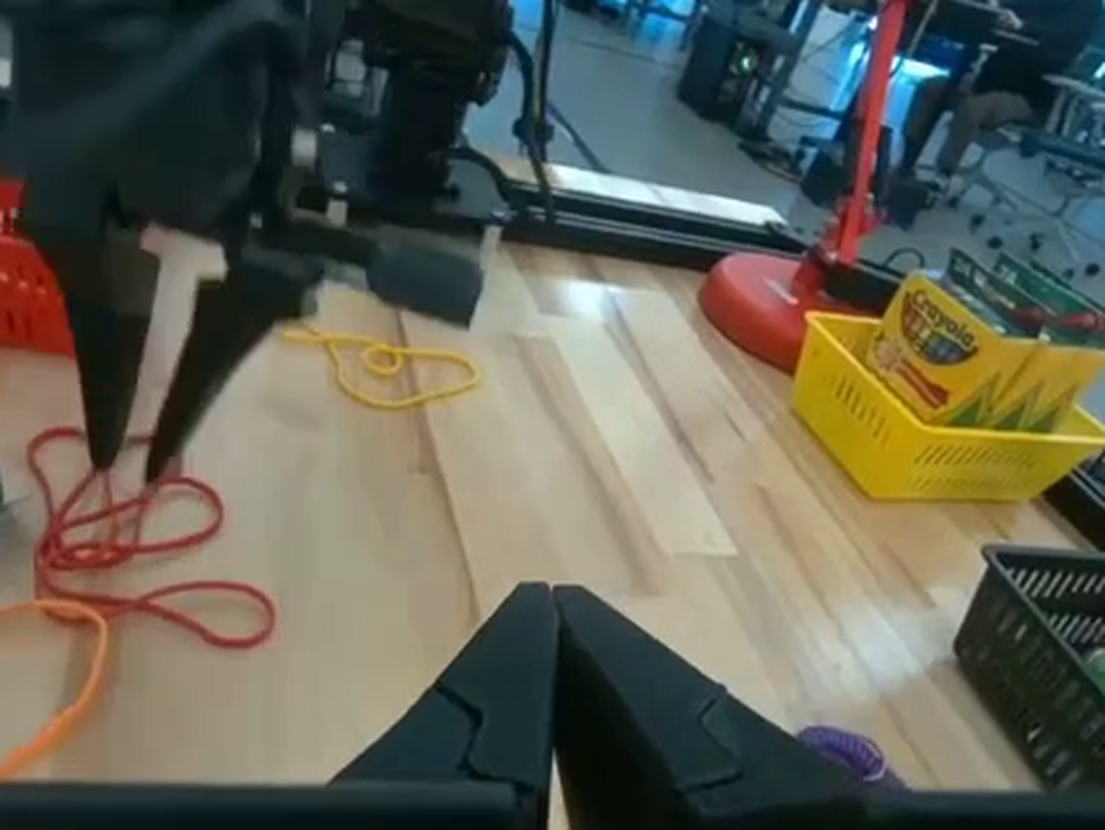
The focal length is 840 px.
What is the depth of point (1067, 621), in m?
0.377
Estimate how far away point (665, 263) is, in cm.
64.5
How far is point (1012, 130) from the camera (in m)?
3.618
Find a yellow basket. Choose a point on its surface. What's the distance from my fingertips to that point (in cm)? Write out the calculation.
Where the fingertips would meet: at (564, 614), depth ≈ 10.9 cm
Yellow basket: at (909, 457), depth ≈ 43.0 cm
Forward = object depth − fingertip depth = 43.0 − 10.9 = 32.1 cm
Right of the fingertips ≈ 20.8 cm
Down from the fingertips ≈ -2.5 cm
Distance = √(forward² + right² + down²) = √(32.1² + 20.8² + (-2.5)²) = 38.3 cm
